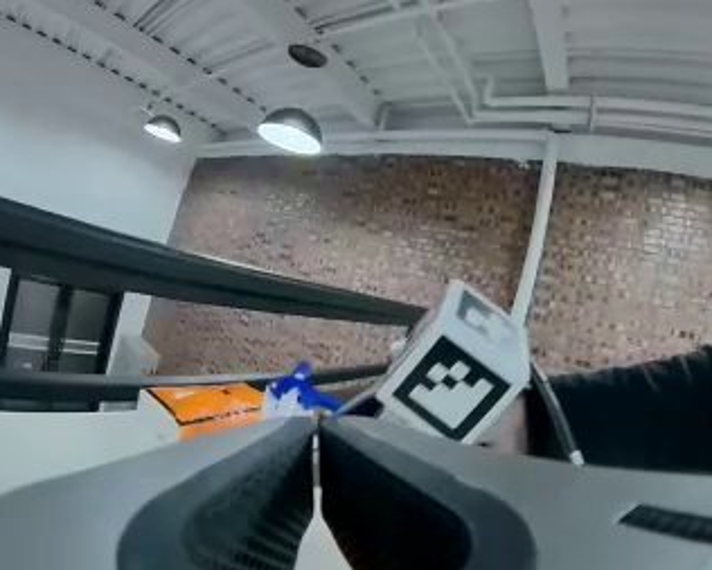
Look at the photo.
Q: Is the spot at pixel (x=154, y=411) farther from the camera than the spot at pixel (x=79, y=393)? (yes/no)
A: No.
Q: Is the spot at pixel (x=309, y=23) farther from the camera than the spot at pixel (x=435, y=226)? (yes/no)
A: No.
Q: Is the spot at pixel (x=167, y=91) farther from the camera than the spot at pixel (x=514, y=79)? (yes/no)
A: Yes.
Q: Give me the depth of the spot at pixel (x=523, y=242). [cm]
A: About 448 centimeters.
